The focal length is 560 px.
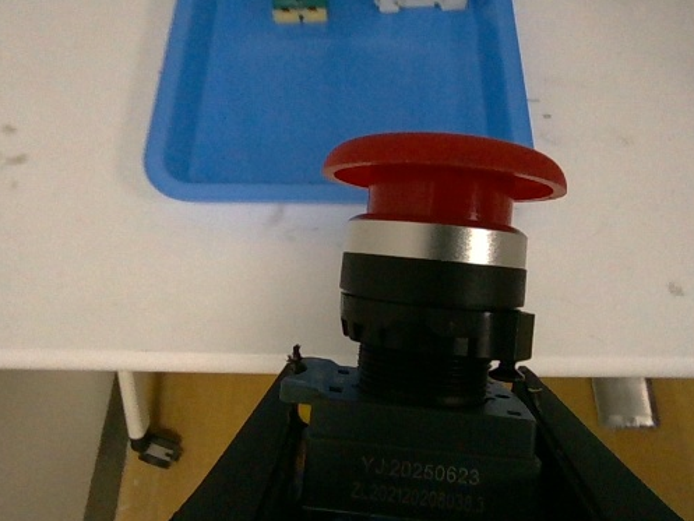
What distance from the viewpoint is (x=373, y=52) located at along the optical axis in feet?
1.445

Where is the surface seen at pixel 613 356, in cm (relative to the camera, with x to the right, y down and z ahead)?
(16.6, 6.0, 34.4)

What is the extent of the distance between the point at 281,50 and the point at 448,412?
42.0cm

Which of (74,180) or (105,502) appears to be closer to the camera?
(74,180)

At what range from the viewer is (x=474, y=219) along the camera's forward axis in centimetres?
8.0

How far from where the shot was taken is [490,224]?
0.081 metres

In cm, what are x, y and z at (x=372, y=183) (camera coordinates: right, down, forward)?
(0.4, -1.2, 8.7)

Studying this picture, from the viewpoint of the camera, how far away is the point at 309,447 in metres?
0.075

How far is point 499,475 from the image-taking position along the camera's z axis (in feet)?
0.240

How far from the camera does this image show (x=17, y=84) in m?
0.439

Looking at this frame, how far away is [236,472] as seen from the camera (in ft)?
0.229

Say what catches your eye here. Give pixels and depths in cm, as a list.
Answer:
- button [443, 239]: 7.7 cm
- blue tray [338, 113]: 41.8 cm

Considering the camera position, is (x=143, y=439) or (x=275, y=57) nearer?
(x=275, y=57)

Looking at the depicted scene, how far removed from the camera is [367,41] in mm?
445

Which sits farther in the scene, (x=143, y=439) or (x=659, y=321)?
(x=143, y=439)

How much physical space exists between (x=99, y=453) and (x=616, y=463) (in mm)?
1093

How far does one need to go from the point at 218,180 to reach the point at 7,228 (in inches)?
5.91

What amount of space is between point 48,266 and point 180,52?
6.97 inches
